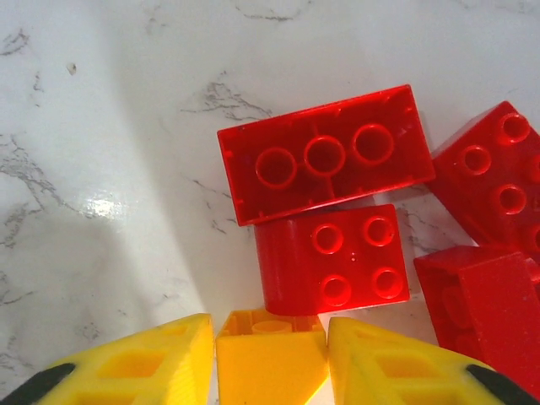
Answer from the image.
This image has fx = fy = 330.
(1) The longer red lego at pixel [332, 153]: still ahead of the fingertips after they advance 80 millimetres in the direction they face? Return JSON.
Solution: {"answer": false}
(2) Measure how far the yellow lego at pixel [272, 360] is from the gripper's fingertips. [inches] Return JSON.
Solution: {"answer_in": 0.3}
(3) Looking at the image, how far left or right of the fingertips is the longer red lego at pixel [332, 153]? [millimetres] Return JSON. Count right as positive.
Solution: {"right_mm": 19}
